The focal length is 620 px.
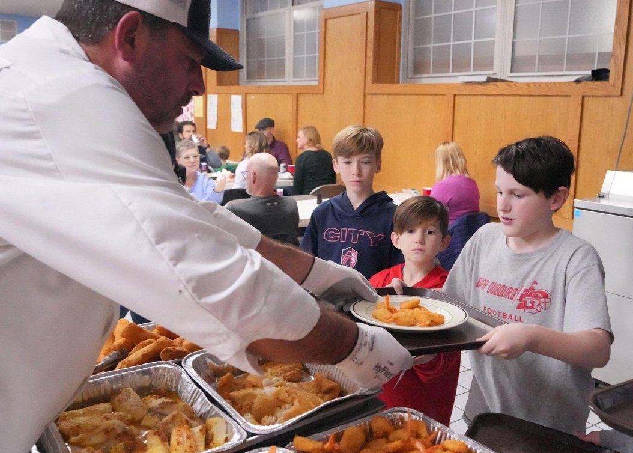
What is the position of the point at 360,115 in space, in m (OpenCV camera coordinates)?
(0.44, -1.09, 6.15)

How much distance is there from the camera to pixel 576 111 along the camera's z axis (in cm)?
426

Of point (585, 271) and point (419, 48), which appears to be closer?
point (585, 271)

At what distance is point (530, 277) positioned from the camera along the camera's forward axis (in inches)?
68.2

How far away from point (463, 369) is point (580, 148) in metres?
1.79

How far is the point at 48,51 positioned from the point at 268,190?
2444 millimetres

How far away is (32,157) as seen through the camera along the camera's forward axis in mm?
888

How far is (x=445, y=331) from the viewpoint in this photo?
4.79ft

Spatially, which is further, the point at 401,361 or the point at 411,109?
the point at 411,109

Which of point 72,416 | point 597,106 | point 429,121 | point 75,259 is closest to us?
point 75,259

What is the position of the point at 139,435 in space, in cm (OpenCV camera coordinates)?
(-37, 43, 126)

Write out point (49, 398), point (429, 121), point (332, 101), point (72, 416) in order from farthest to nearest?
1. point (332, 101)
2. point (429, 121)
3. point (72, 416)
4. point (49, 398)

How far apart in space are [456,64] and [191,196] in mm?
5120

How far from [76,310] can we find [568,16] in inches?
185

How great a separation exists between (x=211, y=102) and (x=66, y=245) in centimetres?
819

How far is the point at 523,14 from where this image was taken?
510 centimetres

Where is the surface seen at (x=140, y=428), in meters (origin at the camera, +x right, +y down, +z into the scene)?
(-0.38, 0.43, 1.30)

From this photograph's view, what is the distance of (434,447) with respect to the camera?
45.5 inches

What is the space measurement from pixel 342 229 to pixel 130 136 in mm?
1788

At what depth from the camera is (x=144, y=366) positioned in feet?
4.98

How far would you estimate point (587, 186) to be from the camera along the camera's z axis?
431 cm

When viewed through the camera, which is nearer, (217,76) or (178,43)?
(178,43)

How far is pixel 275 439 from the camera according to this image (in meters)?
1.22
